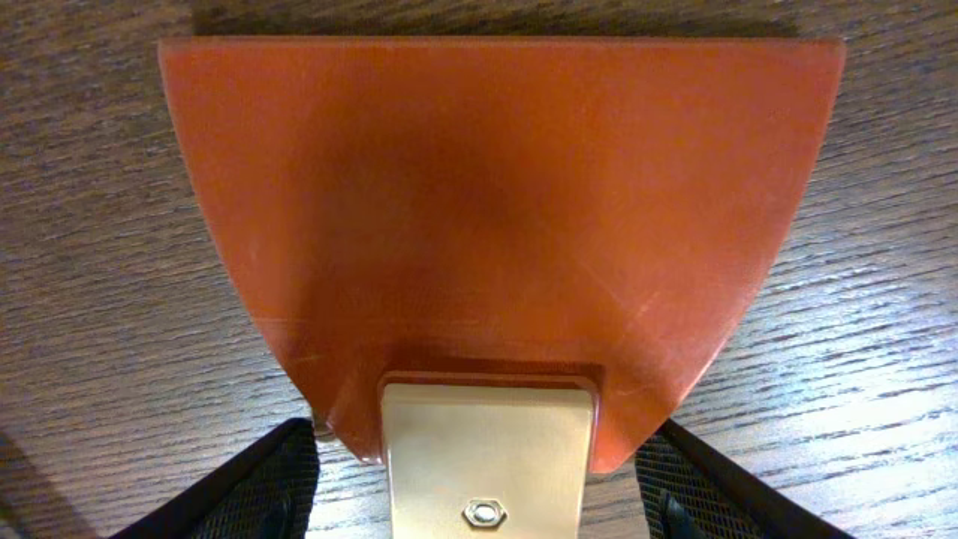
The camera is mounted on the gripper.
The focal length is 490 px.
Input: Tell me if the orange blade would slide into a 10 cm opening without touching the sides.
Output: Yes
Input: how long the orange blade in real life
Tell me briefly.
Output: 8.7 cm, roughly.
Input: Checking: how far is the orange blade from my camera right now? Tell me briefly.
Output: That's 7.3 cm.
